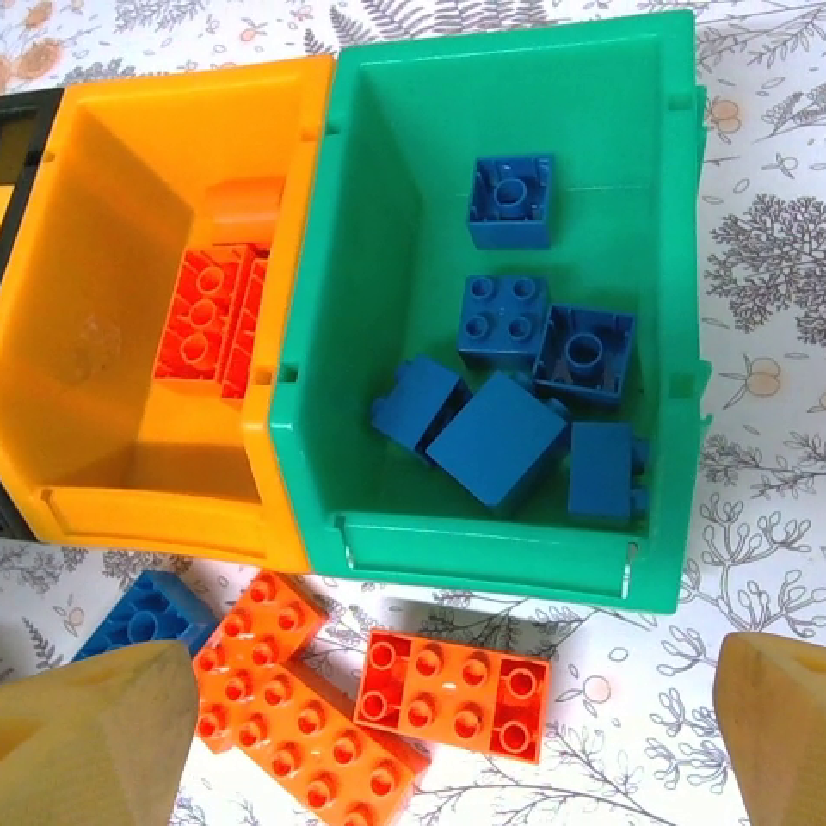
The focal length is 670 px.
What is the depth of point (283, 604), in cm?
25.6
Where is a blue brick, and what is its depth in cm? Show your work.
Position in the image: (513, 188)
Opposite edges: (511, 157), (511, 246)
Size in the image = 246 - 157 = 89 px
Actual size ≈ 3.6 cm
Distance from the camera = focal length · actual size / size in the image = 670 · 3.6 / 89 = 27.1 cm
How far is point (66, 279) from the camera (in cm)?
26.2
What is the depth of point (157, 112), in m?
0.265
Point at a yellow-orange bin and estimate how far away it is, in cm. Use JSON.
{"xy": [110, 455], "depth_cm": 28.7}
